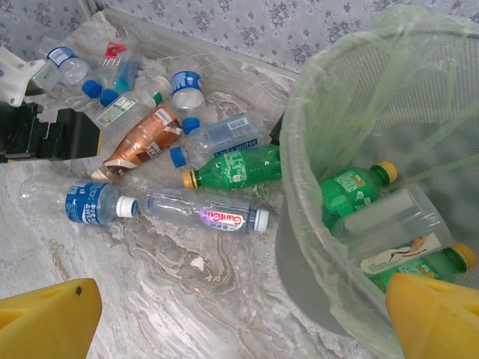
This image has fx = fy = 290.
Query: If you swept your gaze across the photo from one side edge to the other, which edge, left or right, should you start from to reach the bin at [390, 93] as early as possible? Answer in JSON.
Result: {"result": "right"}
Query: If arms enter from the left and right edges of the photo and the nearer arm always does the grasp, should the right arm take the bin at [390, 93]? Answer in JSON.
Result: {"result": "yes"}
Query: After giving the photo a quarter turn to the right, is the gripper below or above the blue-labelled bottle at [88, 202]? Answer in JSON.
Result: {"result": "below"}
